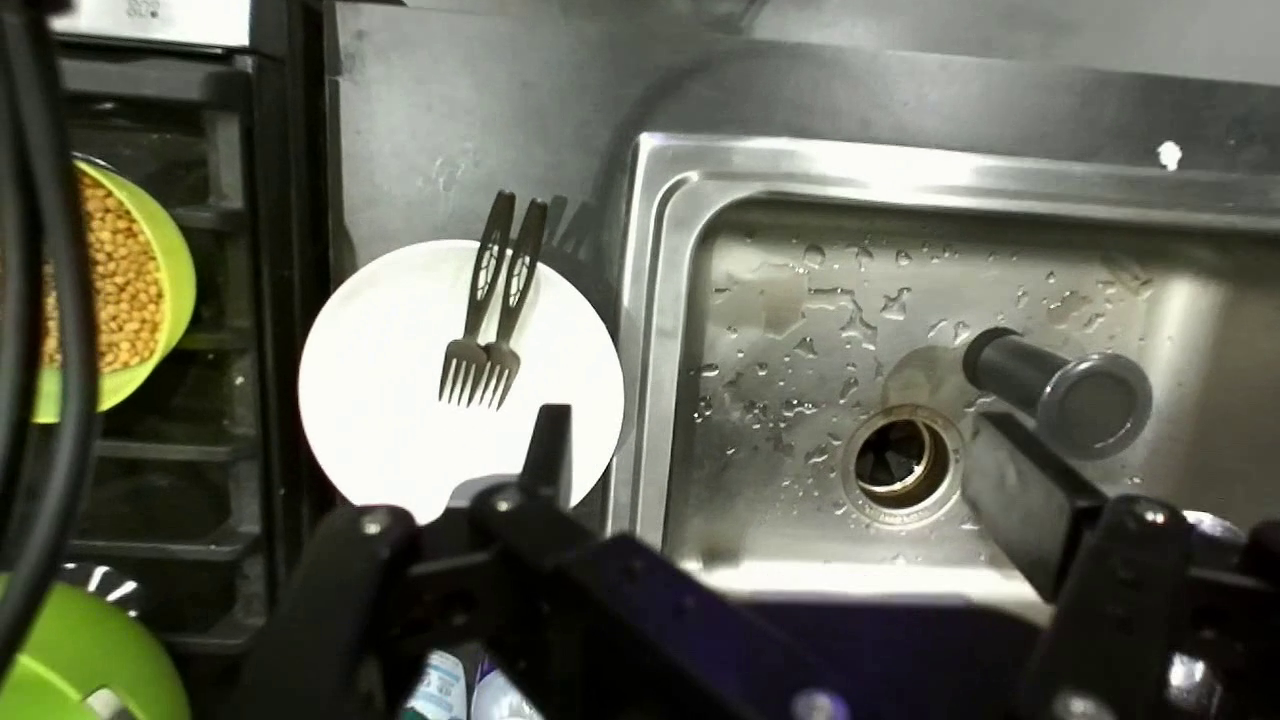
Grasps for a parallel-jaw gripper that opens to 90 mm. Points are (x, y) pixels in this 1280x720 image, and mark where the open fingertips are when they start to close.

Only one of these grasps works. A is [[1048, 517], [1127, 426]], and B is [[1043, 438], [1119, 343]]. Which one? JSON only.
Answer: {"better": "B", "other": "slips"}

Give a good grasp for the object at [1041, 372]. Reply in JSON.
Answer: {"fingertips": [[1044, 447], [1108, 336]]}

